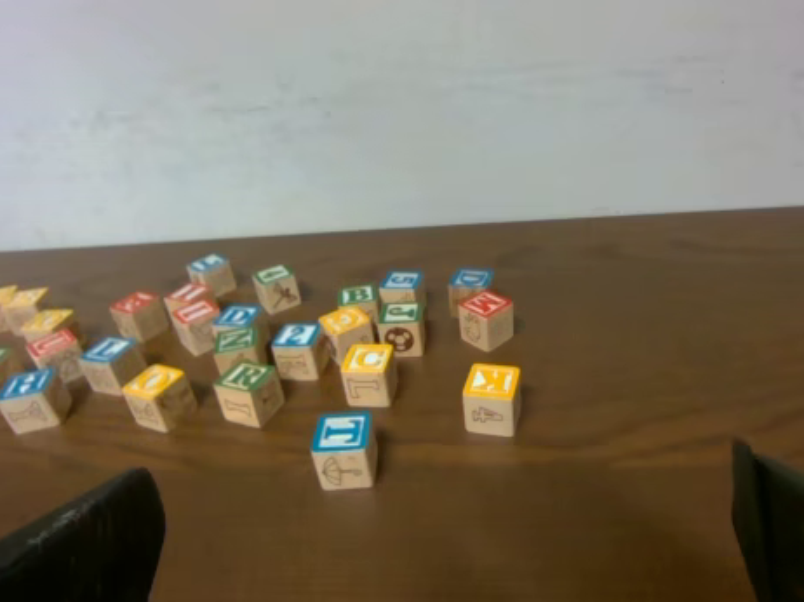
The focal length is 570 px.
* **required lateral move for the cube near (246, 388):** left
* **the wooden block near (489, 397) forward separation from the jaw tips along the approach axis:** 8.1in
* **the wooden block near (489, 397) left or right of hand:** right
* **the cube near (246, 388) offset from the fingertips along pointing direction:** 9.1in
